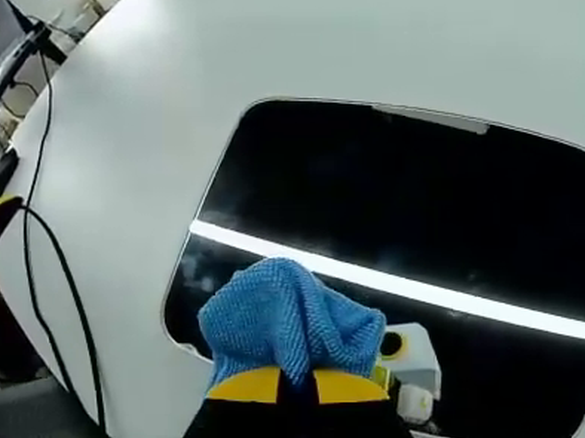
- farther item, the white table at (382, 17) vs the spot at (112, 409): white table at (382, 17)
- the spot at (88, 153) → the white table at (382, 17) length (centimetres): 29.7
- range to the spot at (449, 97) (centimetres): 16.2
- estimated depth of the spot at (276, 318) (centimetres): 10.9
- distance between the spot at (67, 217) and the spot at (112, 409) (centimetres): 17.3
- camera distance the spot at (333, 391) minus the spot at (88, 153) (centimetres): -17.1
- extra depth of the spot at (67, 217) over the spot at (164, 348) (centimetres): 7.5
